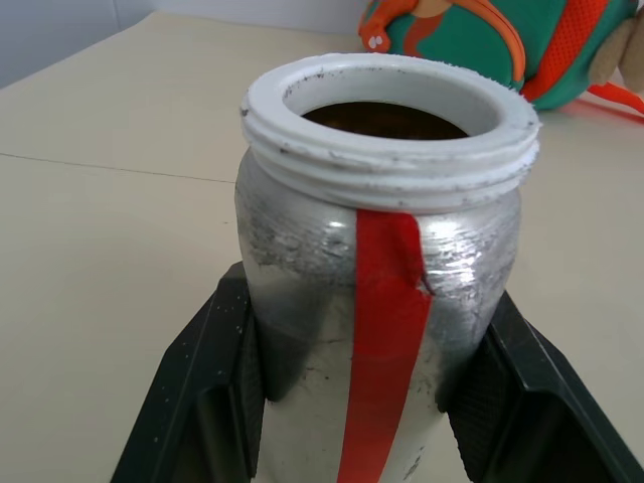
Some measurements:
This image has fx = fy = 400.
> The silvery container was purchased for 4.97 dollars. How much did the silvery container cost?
The silvery container cost 4.97 dollars.
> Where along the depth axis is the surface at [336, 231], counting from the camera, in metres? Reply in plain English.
Approximately 0.053 m.
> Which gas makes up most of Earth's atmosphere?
Nitrogen
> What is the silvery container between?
The two black gripper fingers
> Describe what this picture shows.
A black gripper holds an open silvery container with a white threaded rim and a red stripe above a pale surface, with a green and orange item in the background.
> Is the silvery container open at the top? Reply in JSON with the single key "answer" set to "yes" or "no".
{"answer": "yes"}
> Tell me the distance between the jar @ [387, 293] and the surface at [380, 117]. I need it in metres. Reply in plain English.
Just about 0.035 m.
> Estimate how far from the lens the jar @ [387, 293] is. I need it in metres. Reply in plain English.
I'd estimate 0.054 m.
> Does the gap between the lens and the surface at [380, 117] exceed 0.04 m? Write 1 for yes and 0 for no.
1
